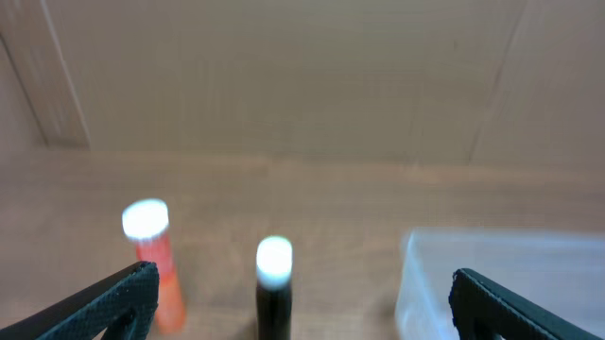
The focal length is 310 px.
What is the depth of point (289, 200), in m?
0.52
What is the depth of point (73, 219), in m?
0.44
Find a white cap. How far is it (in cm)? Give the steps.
Location: (274, 253)
Edges: (256, 263), (291, 263)
Size in the image = 291 - 256 = 35 px
Actual size ≈ 2.8 cm
Depth = focal length × actual size / size in the image = 310 × 2.8 / 35 = 24.8 cm
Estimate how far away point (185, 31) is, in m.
0.53
